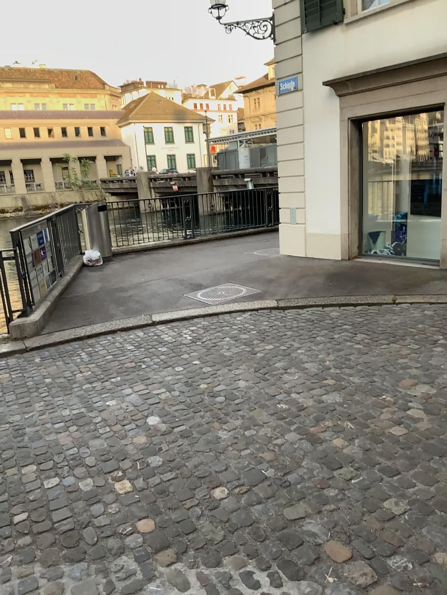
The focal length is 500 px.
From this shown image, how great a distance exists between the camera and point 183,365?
4398 millimetres

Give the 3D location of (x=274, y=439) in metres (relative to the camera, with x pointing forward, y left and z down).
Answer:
(2.95, -0.30, 0.85)

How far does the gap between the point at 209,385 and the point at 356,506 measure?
176 cm

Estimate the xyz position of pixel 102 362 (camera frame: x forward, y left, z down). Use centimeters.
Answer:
(471, 115, 63)

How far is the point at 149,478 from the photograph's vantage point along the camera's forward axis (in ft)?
8.81

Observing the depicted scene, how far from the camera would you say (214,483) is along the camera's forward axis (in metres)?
2.57

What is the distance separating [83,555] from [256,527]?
2.50ft

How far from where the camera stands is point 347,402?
333cm

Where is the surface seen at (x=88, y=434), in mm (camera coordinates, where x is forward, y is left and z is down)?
(3283, 897, 918)

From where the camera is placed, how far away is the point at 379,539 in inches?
81.3

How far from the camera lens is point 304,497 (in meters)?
2.38

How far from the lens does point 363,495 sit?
92.7 inches

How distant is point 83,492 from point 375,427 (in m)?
1.69

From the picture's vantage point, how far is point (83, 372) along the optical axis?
450 centimetres

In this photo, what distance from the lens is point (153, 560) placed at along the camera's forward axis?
210 centimetres

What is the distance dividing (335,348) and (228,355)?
951 millimetres

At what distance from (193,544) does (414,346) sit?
2.77 metres

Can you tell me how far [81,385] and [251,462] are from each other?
6.51 ft
